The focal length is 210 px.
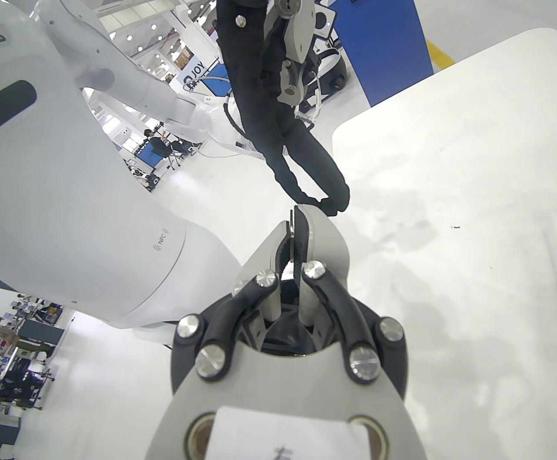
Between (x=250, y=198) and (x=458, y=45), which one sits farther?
(x=250, y=198)

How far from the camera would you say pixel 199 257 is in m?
0.390

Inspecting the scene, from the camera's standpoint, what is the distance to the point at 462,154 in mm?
378

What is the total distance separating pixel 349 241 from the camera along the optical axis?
42.4 centimetres

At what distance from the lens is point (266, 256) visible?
0.330 feet

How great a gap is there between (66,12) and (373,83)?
59.51 inches

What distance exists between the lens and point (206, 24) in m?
4.930

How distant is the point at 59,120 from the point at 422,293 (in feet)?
1.725

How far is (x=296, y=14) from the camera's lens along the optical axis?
0.166m

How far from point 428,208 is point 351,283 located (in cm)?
19.0

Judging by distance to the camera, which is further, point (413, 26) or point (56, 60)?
point (413, 26)

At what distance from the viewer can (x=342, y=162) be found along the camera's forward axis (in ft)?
1.915

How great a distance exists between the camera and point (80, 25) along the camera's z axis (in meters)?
0.318

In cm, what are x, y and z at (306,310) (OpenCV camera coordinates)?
(1.4, 4.2, 9.1)

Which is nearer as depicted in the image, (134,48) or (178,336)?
(178,336)

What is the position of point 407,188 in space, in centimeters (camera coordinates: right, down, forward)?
(26.5, -5.5, 41.2)

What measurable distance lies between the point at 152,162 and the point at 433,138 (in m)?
6.248

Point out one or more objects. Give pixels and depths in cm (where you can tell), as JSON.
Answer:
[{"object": "lock", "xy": [291, 10], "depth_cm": 16.1}, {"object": "key", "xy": [291, 224]}]
